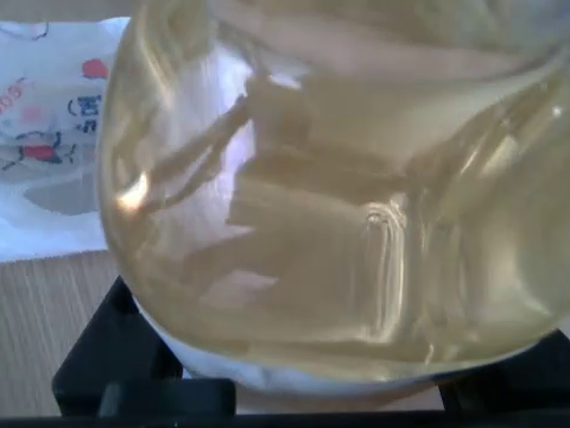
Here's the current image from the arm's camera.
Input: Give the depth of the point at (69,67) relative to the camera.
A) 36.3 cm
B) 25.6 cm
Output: A
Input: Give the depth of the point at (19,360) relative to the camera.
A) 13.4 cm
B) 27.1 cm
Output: B
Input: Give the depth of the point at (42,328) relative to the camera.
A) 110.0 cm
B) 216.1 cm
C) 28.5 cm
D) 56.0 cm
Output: C
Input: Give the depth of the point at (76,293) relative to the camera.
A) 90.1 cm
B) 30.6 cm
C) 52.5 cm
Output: B
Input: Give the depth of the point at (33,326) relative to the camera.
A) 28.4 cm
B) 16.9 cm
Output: A
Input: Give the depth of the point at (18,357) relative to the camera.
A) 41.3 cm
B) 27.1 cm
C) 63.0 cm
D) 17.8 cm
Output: B
